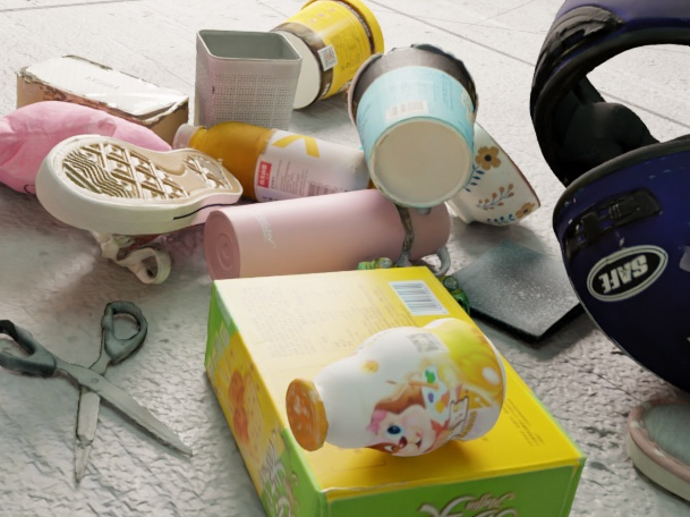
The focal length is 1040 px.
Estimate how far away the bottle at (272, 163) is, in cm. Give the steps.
Opposite edges: (173, 146), (370, 181)
True size ≈ 17.8 cm
Apparent size = √((370 − 173)² + (181 − 146)²) = 200 px
Distance from the camera = focal length × true size ÷ apparent size = 1040 × 17.8 ÷ 200 = 92.6 cm
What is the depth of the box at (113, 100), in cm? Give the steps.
Opposite edges: (16, 74), (188, 114)
True size ≈ 17.2 cm
Apparent size = √((188 − 16)² + (114 − 74)²) = 177 px
Distance from the camera = focal length × true size ÷ apparent size = 1040 × 17.2 ÷ 177 = 101.1 cm
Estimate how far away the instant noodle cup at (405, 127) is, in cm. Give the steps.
Opposite edges: (415, 44), (415, 209)
True size ≈ 13.1 cm
Apparent size = 209 − 44 = 165 px
Distance from the camera = focal length × true size ÷ apparent size = 1040 × 13.1 ÷ 165 = 82.6 cm
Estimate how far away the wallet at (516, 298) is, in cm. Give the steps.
Opposite edges: (491, 248), (545, 338)
True size ≈ 8.4 cm
Apparent size = √((545 − 491)² + (338 − 248)²) = 105 px
Distance from the camera = focal length × true size ÷ apparent size = 1040 × 8.4 ÷ 105 = 83.2 cm
